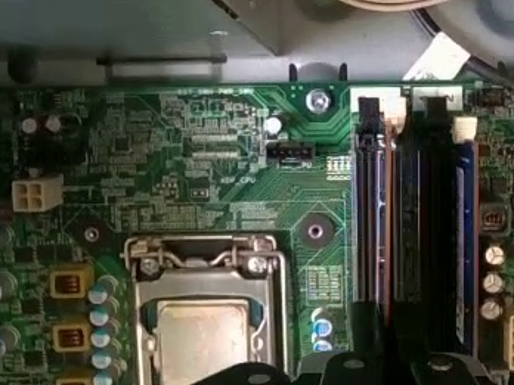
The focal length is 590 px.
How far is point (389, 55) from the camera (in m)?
0.201
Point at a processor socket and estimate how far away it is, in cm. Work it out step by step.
Location: (211, 314)
Edge pixels: (136, 321), (286, 303)
Size in pixels = √((286 - 136)² + (321 - 303)²) = 151 px
Physical size ≈ 5.0 cm
Depth = focal length × physical size / size in pixels = 590 × 5.0 / 151 = 19.5 cm
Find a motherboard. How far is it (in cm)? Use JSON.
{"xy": [83, 250], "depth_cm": 19.5}
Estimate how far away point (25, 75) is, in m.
0.195
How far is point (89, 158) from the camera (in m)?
0.193
